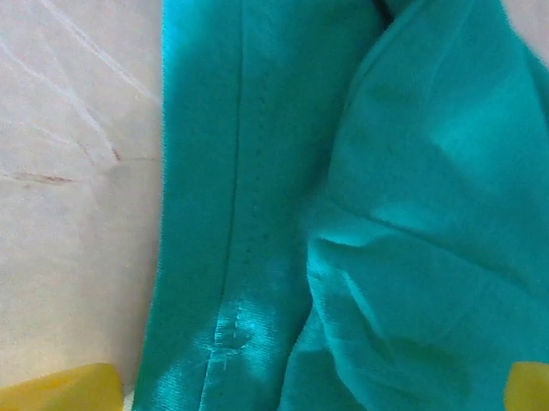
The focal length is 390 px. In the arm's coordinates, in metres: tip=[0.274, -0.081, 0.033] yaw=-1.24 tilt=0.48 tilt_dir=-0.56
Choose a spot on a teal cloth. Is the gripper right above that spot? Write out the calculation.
Teal cloth: at (397, 212)
Going straight down, the gripper lands at: (295, 362)
Error right in the picture ≈ 0.028 m
Error up in the picture ≈ 0.040 m
Picture right, in the arm's axes = (cos(yaw), sin(yaw)) = (cos(-1.24), sin(-1.24)) = (0.325, -0.946)
Picture up, in the arm's axes = (-sin(yaw), cos(yaw)) = (0.946, 0.325)
Move = error right × picture right + error up × picture up = 0.028 × (0.325, -0.946) + 0.040 × (0.946, 0.325) = (0.047, -0.013) m
Target = tip + move = (0.274, -0.081) + (0.047, -0.013) = (0.321, -0.094) m
Length of the move = √(0.047² + (-0.013)²) = 0.049 m
Lined up (within 0.02 m)? 0.049 ≥ 0.02, so no
